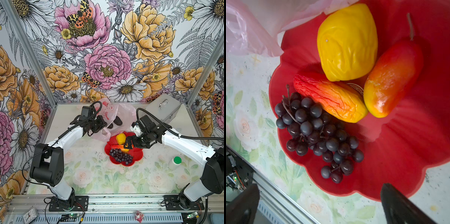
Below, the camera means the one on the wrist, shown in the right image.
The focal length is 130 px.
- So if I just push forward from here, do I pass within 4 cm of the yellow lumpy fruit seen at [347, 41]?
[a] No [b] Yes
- [a]
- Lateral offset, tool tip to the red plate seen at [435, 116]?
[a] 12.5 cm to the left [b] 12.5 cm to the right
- [b]
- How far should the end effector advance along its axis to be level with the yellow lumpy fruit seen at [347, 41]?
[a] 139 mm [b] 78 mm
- [b]
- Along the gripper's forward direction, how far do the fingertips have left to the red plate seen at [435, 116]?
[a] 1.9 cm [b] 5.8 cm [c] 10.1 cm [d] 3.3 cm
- [b]
